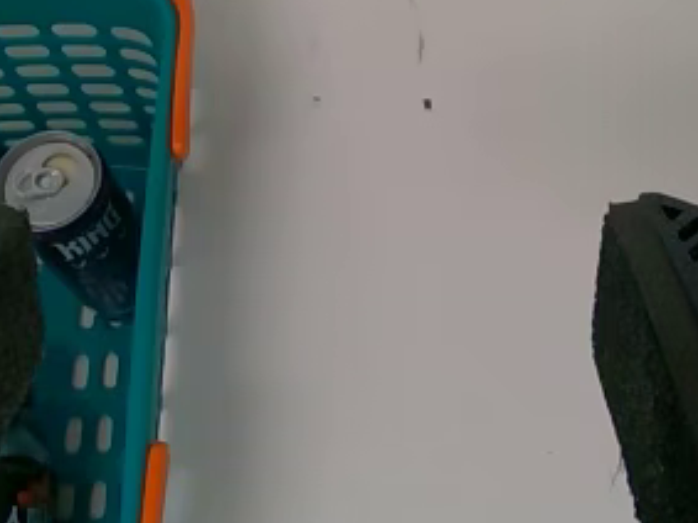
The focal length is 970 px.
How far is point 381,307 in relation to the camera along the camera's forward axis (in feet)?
1.506

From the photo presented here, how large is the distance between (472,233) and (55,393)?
0.933 ft

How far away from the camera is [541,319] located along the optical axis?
452 mm

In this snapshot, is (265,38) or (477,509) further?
(265,38)

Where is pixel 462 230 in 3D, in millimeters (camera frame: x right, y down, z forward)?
(55, -16, 469)

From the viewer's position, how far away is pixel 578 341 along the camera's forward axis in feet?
1.469

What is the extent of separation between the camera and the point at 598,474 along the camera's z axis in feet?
1.406

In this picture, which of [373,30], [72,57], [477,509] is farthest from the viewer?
[72,57]

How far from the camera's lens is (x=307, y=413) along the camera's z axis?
1.463 ft

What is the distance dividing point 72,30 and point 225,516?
273mm

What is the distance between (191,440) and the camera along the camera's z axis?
445mm

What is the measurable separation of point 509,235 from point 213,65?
0.181 metres

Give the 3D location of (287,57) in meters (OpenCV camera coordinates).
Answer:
(-0.033, -0.109, 0.507)

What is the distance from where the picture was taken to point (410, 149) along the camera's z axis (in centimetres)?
48.5

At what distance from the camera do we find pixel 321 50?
0.507m

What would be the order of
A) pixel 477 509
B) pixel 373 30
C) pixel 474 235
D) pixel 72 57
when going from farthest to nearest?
pixel 72 57, pixel 373 30, pixel 474 235, pixel 477 509

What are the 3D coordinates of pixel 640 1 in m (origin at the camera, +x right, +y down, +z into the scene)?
(0.159, -0.141, 0.506)

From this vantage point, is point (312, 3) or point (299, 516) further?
point (312, 3)

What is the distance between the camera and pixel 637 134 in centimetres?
48.0

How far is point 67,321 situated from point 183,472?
20.6 cm

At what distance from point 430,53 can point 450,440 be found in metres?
0.199
